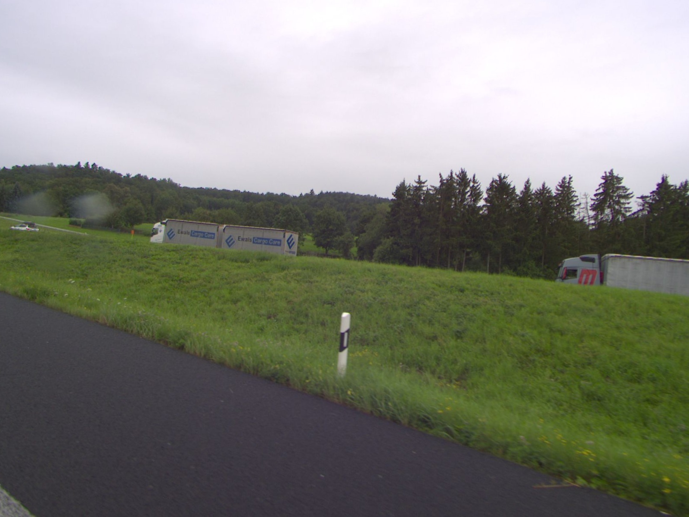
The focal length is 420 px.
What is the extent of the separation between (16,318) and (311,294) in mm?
6679

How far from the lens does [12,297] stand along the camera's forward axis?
9.16m

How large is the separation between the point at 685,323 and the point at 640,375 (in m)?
3.36

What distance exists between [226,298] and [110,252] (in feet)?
29.7

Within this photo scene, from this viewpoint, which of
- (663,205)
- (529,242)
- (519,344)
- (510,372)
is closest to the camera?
(510,372)

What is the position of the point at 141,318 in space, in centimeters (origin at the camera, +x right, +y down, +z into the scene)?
(-363, 104, 762)

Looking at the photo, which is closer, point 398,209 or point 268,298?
point 268,298

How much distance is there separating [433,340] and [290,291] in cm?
488

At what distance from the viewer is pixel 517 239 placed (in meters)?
66.0

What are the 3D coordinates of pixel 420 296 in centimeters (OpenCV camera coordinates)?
(204, 99, 1147)

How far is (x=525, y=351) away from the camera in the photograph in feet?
26.8

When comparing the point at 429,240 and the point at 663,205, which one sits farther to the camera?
the point at 663,205

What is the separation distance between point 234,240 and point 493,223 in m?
38.8

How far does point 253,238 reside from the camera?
43.8 m

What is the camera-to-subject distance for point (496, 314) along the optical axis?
1009 centimetres

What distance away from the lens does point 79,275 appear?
595 inches

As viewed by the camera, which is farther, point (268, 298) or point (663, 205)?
point (663, 205)

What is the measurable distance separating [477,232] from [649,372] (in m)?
58.3

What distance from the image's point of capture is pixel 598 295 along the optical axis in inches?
445

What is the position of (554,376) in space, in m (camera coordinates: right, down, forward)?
(3.69, 1.99, 7.39)

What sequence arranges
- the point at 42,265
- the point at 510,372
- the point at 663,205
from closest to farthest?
the point at 510,372 < the point at 42,265 < the point at 663,205

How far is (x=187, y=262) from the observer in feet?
54.5

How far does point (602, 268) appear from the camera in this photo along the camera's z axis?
28058 mm
